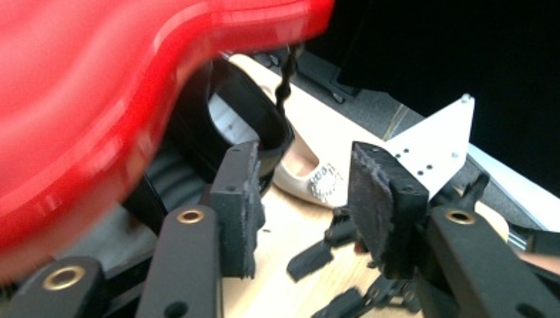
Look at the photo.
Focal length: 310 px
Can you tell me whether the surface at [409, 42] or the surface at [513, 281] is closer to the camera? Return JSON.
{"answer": "surface at [513, 281]"}
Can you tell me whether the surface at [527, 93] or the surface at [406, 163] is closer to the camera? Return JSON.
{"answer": "surface at [406, 163]"}
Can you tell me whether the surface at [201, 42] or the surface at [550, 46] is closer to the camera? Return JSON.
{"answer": "surface at [201, 42]"}
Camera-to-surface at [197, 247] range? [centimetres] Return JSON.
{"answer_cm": 6.1}
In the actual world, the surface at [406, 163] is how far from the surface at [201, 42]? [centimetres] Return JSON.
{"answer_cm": 15.5}
